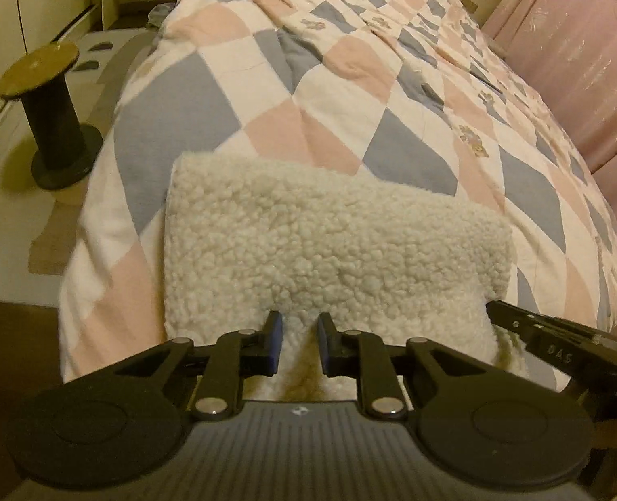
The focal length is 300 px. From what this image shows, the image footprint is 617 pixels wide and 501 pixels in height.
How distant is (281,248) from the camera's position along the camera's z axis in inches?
6.40

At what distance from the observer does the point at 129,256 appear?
0.579 feet

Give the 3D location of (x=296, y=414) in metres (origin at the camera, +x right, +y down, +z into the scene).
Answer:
(-0.002, 0.036, 0.060)

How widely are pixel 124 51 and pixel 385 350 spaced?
5.555 feet

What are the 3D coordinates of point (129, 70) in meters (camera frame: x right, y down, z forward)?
(-0.797, -0.811, 1.003)

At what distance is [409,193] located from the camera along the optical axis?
20.2 centimetres

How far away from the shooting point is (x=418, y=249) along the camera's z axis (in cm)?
18.7

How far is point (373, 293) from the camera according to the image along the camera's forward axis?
168 mm

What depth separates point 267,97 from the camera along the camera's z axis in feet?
1.012

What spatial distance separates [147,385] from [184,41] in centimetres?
39.7

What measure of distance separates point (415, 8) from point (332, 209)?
1.314m

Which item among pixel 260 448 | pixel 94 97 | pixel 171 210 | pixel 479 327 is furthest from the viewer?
pixel 94 97

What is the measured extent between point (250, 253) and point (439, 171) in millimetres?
288

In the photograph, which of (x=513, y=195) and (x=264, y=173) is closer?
(x=264, y=173)

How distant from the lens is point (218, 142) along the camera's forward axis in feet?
0.767

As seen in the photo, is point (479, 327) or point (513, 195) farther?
point (513, 195)

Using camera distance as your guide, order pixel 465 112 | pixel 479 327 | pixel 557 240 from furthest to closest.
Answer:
pixel 465 112 → pixel 557 240 → pixel 479 327

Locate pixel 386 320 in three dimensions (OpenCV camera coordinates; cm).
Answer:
(4.5, 4.0, 16.6)

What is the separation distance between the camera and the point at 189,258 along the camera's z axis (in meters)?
0.149

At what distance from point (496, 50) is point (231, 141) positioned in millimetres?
2243

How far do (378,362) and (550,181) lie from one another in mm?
566

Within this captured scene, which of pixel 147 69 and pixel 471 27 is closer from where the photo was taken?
pixel 147 69

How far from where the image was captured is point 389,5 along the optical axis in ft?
2.664
